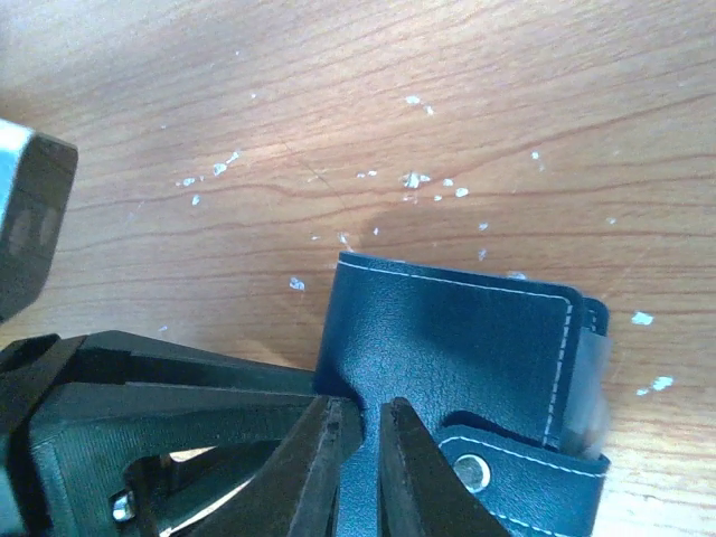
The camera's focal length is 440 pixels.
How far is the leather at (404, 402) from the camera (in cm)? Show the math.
Physical size ≈ 7.1 cm
Edge pixels: (316, 389), (561, 427)
Apparent size = √((561 - 316)² + (427 - 389)²) = 248 px
Depth = focal length · physical size / apparent size = 440 · 7.1 / 248 = 12.6 cm
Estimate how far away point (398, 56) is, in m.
0.150
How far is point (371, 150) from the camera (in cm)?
15.2
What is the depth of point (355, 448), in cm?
13.1
